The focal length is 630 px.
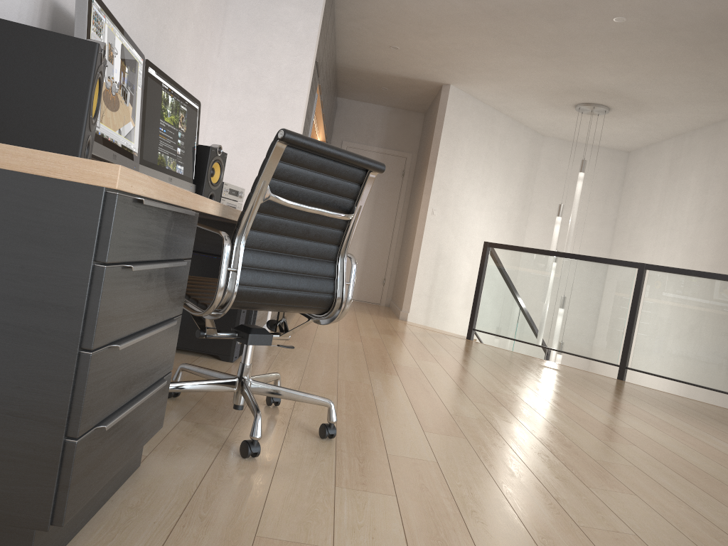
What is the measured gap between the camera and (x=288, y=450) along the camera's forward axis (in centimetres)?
205

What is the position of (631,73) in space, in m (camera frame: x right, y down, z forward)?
(2.42, -1.81, 5.71)

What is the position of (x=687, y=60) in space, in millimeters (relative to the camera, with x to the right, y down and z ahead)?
(2658, -1748, 5174)

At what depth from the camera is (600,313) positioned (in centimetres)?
550

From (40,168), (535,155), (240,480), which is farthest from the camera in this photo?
(535,155)

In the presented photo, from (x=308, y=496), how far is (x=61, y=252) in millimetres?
972

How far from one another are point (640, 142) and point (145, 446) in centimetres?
785

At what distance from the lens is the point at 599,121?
7460 millimetres

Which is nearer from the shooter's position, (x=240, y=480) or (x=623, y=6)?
(x=240, y=480)

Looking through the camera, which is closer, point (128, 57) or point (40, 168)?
point (40, 168)

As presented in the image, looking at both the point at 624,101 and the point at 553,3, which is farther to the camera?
the point at 624,101

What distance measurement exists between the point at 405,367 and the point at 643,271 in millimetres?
2478

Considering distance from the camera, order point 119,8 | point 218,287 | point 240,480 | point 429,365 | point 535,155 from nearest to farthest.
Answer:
point 240,480 < point 218,287 < point 119,8 < point 429,365 < point 535,155

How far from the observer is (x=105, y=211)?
3.53 ft

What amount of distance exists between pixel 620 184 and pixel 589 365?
8.40ft

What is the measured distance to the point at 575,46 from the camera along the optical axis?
5.31m

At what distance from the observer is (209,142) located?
404 centimetres

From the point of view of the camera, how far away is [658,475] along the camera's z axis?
2536 mm

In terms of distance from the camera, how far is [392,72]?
6980mm

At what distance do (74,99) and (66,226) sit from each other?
2.15ft

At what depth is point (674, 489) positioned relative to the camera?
2.39 metres

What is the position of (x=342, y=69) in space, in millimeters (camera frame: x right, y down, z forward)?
(-248, -2331, 7215)

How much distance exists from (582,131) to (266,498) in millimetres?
7541
